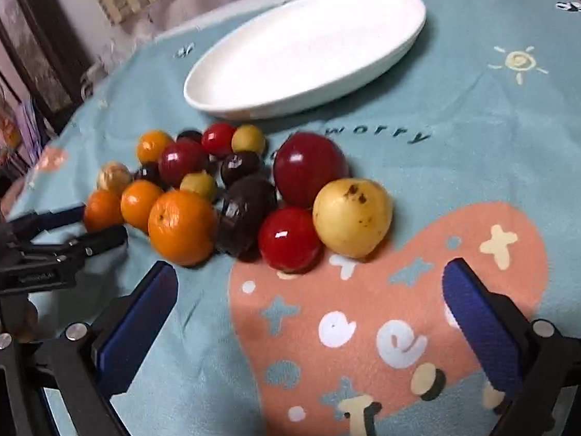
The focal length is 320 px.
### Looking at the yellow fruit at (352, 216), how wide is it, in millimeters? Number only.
36

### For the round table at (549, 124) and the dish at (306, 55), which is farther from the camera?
dish

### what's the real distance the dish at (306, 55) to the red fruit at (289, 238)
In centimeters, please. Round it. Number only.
23

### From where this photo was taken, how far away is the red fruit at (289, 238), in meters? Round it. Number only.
0.15

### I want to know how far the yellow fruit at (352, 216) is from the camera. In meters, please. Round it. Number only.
0.13

